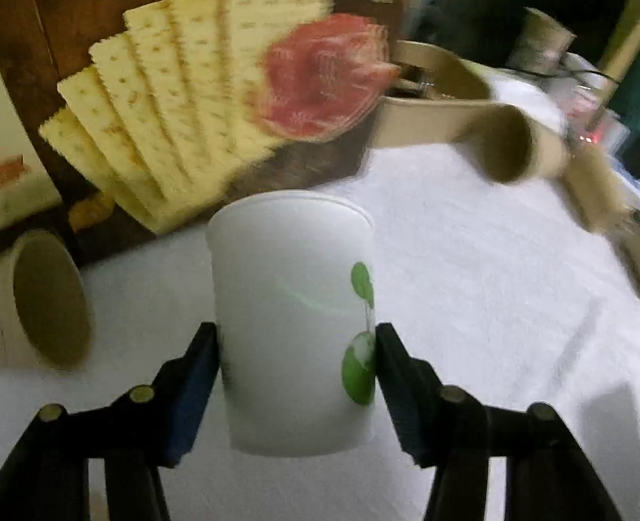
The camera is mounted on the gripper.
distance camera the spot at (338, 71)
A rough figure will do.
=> 0.17 m
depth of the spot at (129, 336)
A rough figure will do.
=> 0.16 m
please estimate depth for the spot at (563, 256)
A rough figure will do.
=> 0.24 m
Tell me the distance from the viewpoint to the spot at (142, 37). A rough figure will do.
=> 0.10 m
